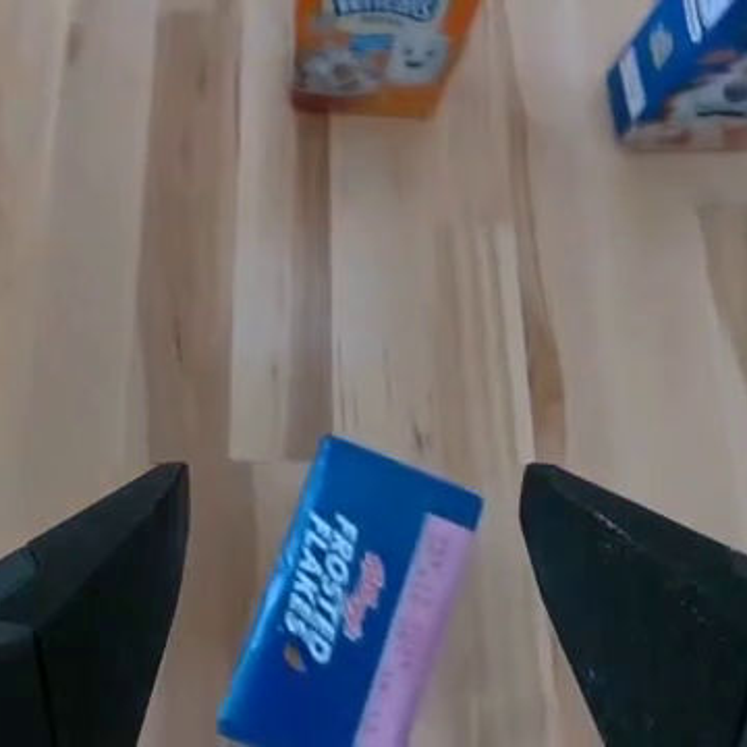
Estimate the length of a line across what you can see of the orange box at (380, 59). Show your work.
Real span: about 7.1 cm
Opposite edges: (295, 59), (457, 59)
Span in the image = 457 - 295 = 162 px
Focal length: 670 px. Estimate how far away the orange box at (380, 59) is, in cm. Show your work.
Distance from the camera = focal length * real span / span in the image = 670 * 7.1 / 162 = 29.4 cm
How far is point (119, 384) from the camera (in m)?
0.289
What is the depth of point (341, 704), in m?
0.147
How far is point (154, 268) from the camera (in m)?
0.304
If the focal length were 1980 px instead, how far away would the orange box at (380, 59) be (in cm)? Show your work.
Distance from the camera = focal length * real span / span in the image = 1980 * 7.1 / 162 = 86.8 cm
